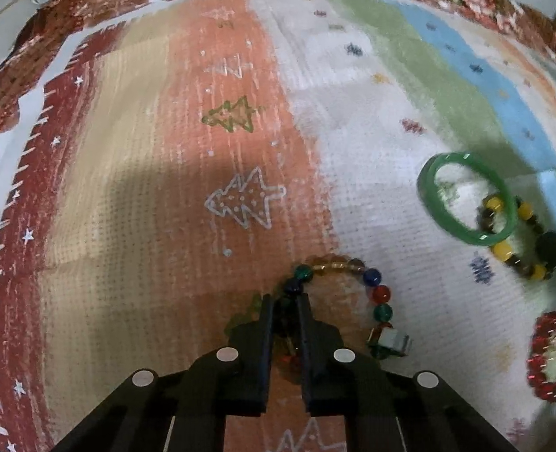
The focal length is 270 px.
the spot at pixel [241, 340] distance from viewpoint (centimetres): 9.0
range to the spot at pixel [108, 372] (centimetres): 10.3
the spot at pixel [310, 399] depth (centimetres): 6.3
the spot at pixel [329, 43] z distance from camera (centimetres): 22.9
sensor-to-spot at pixel [85, 381] distance (centimetres): 9.9
depth of the spot at pixel [314, 66] (centimetres): 20.6
